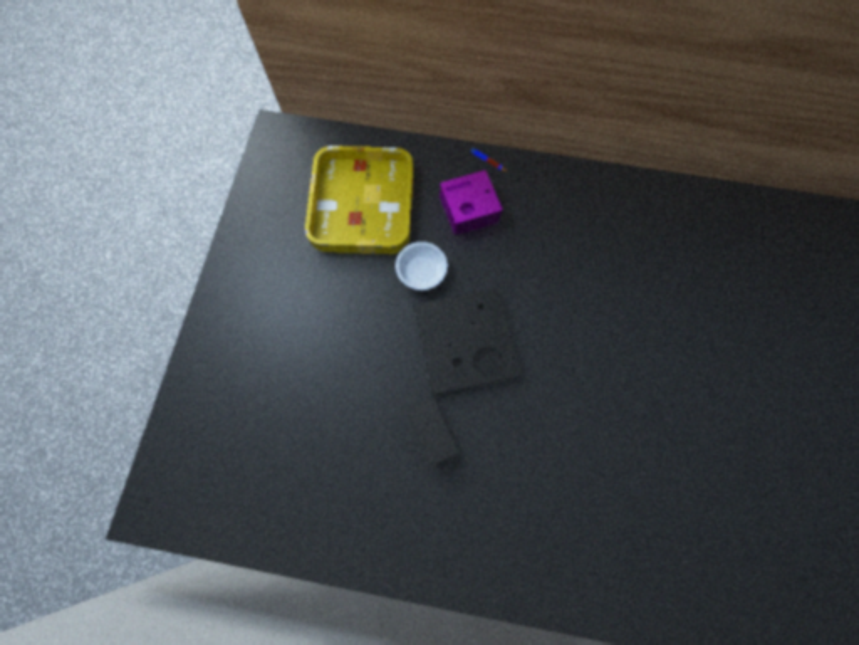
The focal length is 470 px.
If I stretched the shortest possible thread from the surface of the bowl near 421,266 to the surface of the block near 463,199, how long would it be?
5.1 centimeters

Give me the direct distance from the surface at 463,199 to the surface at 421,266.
14.5 centimeters

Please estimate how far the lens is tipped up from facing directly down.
18 degrees

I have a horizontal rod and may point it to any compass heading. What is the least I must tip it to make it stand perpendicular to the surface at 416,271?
88 degrees

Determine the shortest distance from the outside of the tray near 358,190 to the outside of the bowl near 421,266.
1.0 centimeters

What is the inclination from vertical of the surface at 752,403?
90 degrees

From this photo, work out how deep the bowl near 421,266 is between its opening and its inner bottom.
2.2 centimeters

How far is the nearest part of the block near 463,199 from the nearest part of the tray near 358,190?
5.5 centimeters

